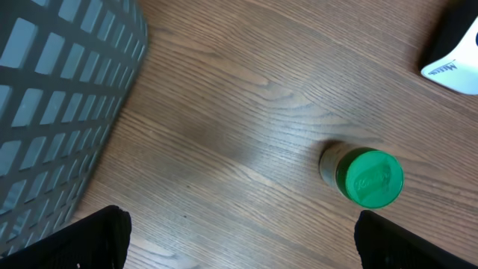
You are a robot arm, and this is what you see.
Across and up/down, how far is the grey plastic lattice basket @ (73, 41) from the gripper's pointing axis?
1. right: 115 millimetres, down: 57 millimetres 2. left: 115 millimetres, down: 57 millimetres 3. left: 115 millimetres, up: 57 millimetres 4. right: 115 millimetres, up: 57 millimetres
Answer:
3.
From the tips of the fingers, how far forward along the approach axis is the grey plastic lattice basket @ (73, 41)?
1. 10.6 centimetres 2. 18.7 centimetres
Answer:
1.
